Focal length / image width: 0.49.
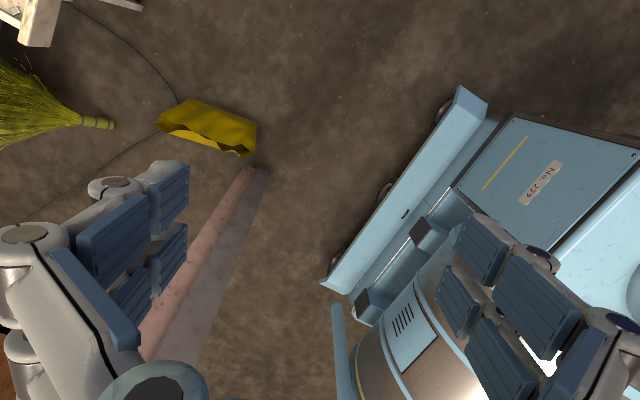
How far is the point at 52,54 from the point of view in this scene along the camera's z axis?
0.894 m

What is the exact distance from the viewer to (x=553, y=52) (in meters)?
0.905

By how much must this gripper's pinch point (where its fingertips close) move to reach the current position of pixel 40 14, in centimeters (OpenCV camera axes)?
(-24.5, -17.8, 13.6)

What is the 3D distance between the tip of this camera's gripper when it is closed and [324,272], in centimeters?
107.1

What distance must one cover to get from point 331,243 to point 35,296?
1090 mm

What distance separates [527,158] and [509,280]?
592mm

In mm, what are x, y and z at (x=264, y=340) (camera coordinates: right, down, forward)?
(-225, 570, 1318)

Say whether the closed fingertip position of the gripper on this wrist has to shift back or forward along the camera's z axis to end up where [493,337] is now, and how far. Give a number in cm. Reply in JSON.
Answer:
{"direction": "back", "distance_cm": 3.3}

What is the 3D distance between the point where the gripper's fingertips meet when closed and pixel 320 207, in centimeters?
93.8

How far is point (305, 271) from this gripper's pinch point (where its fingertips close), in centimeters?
106.9

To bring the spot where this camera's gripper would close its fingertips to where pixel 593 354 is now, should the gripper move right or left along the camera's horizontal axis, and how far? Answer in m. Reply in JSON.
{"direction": "right", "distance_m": 0.060}

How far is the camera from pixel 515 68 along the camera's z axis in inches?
36.25

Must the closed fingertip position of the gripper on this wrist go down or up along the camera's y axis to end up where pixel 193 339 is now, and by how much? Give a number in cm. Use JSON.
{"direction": "down", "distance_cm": 16.0}

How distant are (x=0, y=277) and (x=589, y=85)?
1265mm

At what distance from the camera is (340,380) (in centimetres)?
69.4

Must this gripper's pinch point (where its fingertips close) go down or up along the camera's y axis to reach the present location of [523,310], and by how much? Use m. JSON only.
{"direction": "down", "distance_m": 0.019}

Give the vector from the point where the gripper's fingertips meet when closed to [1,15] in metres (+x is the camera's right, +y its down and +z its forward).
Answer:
(-0.275, -0.175, 0.131)

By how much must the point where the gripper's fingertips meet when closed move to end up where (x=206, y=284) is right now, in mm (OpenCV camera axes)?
(-175, 113, 350)

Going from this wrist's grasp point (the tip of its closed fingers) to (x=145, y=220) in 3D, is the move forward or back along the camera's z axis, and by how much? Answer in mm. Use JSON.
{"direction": "back", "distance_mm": 45}

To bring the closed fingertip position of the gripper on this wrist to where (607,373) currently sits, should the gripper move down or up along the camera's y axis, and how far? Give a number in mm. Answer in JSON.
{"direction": "down", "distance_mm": 22}
